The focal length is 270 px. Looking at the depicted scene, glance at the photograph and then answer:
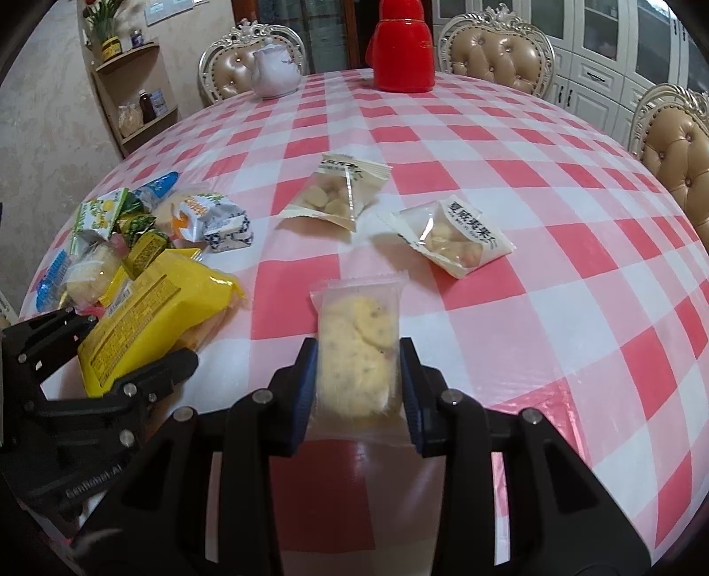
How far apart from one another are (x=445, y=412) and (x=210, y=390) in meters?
0.118

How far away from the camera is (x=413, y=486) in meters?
0.088

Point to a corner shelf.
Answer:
(132,89)

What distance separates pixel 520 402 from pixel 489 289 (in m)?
0.067

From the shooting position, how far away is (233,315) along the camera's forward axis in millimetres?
152

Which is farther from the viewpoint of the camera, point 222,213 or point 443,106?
point 443,106

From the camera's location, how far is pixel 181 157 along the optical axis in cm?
36.3

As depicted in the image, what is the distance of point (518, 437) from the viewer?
0.060 m

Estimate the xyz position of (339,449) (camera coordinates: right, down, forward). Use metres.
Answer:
(-0.008, 0.075, 0.102)

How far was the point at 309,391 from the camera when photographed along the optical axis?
0.098 metres

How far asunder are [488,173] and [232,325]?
0.250 metres

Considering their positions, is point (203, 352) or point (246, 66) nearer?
point (203, 352)

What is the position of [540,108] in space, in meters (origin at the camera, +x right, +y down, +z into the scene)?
(0.412, -0.382, 0.420)

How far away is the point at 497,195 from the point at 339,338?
0.589ft

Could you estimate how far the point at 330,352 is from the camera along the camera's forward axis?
12.1cm

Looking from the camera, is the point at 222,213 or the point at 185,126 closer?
the point at 222,213

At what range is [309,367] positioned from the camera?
3.98 inches

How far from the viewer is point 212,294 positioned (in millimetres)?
132
